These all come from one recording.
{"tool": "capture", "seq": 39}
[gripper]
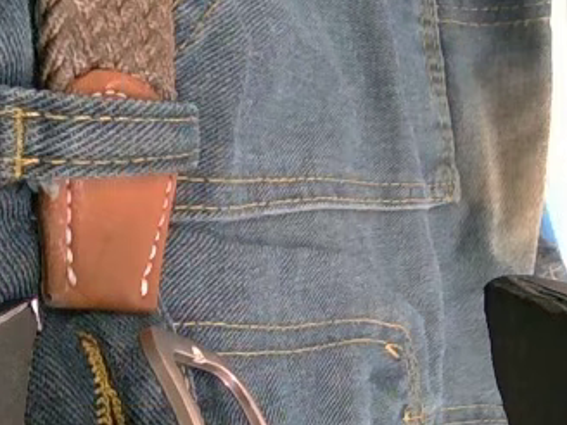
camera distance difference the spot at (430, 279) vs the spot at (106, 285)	13 centimeters.
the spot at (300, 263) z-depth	17 centimeters.
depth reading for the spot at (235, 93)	15 centimeters.
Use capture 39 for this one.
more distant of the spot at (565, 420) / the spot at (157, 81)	The spot at (157, 81).
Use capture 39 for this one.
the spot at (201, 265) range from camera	14 centimeters.
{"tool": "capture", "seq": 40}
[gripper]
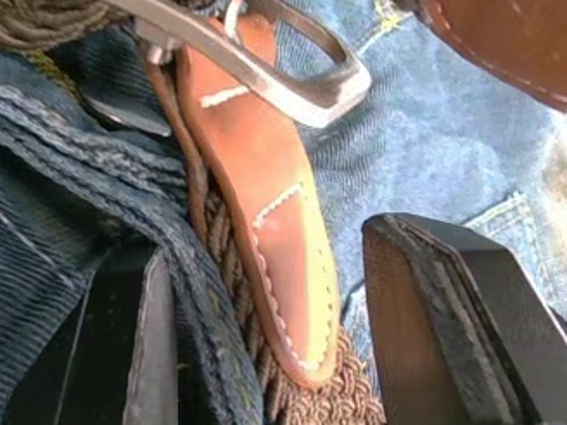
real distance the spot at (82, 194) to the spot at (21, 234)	1 centimeter.
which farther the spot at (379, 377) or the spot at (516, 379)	The spot at (379, 377).
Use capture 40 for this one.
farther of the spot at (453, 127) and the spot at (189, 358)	The spot at (453, 127).
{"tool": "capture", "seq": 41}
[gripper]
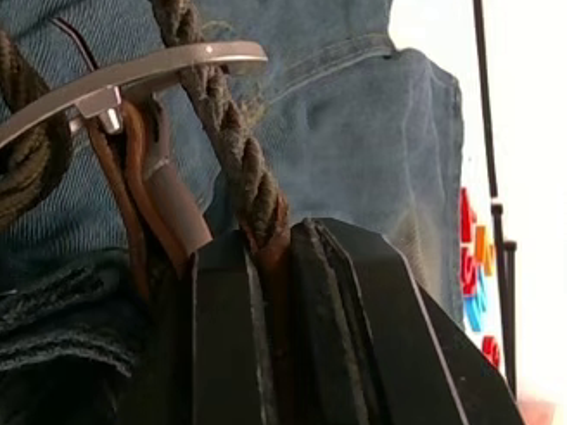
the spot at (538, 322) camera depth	67 centimeters.
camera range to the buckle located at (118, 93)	9 centimeters.
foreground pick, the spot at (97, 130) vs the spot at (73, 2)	The spot at (97, 130).
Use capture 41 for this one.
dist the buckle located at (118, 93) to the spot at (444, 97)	42 centimeters.
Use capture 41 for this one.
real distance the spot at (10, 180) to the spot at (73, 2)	8 centimeters.
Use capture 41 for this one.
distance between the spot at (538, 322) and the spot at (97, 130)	65 centimeters.
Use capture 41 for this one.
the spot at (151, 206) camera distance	9 centimeters.
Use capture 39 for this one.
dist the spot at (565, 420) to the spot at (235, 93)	10 centimeters.
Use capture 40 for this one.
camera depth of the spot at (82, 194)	9 centimeters.
